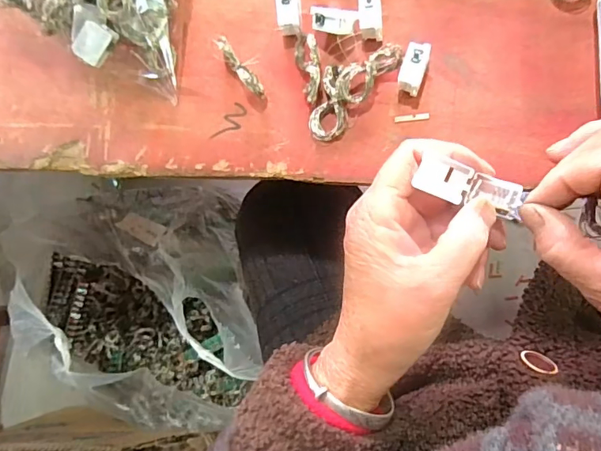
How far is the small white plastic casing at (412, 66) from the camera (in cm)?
29.3
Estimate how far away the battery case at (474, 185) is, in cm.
23.8
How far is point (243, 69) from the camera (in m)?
0.31
